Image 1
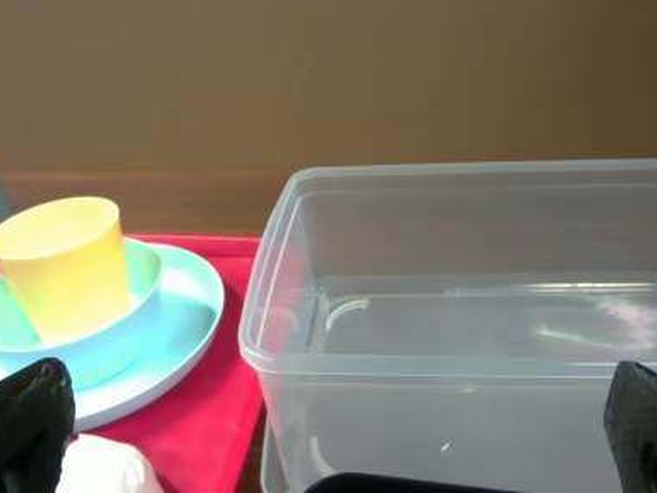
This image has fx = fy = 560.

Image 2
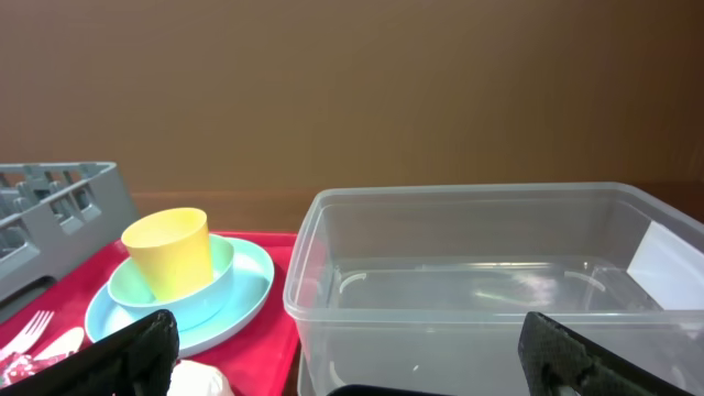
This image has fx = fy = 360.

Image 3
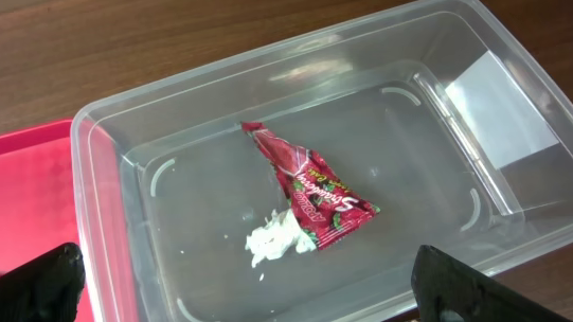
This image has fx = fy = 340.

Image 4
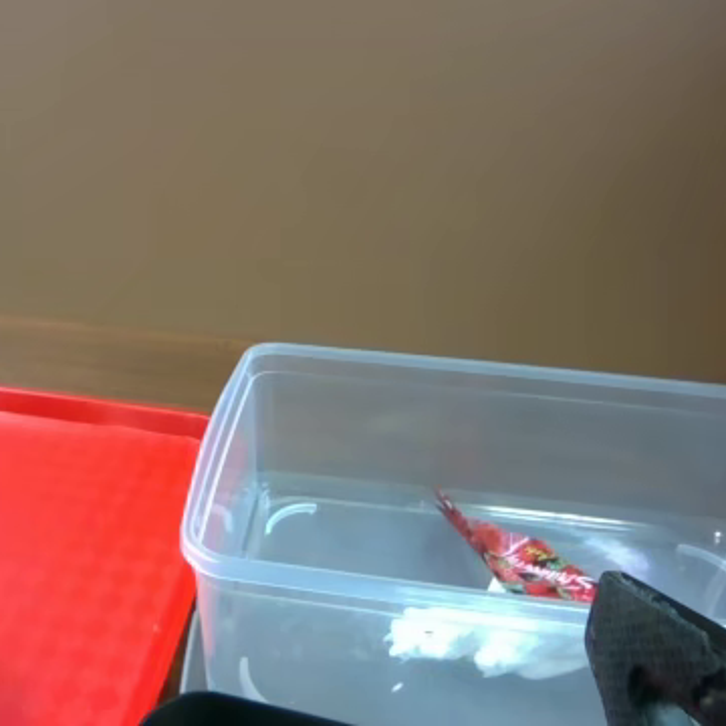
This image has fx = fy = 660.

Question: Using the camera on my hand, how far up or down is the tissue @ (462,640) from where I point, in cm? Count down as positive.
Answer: +16.4

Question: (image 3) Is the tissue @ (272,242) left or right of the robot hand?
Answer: right

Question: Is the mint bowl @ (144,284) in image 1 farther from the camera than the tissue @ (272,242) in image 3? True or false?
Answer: true

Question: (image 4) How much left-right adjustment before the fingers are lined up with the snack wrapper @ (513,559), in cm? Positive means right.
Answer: +11.8

